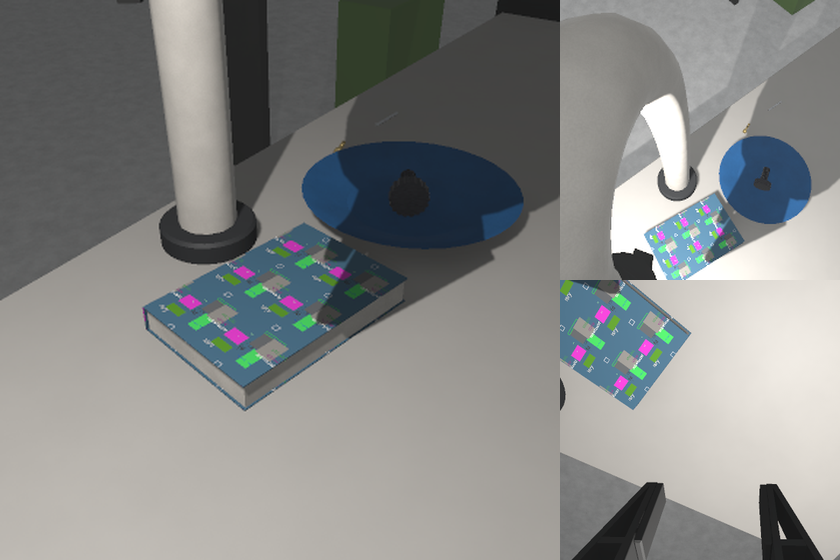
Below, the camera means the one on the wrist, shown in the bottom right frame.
Q1. What's the distance between the gripper's fingertips and the book at x=611, y=334? Answer in m. Use a full sentence.
A1. Distance from the claw tips to the book at x=611, y=334 is estimated at 0.288m.

